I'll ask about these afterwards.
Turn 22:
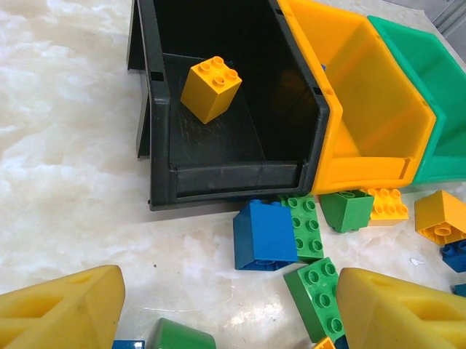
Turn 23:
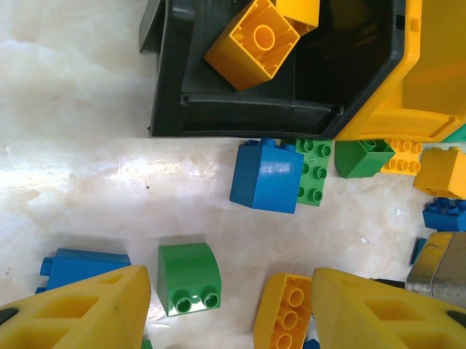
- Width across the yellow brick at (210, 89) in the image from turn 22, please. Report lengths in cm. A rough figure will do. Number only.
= 5
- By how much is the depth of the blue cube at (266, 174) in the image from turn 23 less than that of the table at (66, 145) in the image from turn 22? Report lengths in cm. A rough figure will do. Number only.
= 3
